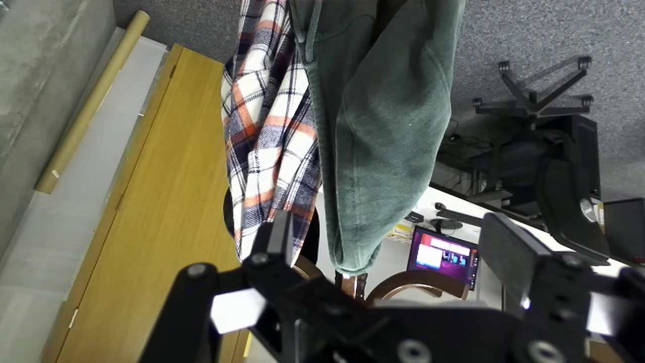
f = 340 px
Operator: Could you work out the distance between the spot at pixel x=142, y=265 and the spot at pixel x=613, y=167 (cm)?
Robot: 359.1 cm
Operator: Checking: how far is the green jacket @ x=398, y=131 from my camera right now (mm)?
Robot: 301 mm
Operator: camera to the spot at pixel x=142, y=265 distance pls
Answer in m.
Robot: 2.070 m
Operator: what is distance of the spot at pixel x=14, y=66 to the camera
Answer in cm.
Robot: 163.9 cm
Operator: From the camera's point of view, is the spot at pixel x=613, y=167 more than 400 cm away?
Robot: nope
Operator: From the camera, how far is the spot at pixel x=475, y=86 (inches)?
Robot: 87.9 in
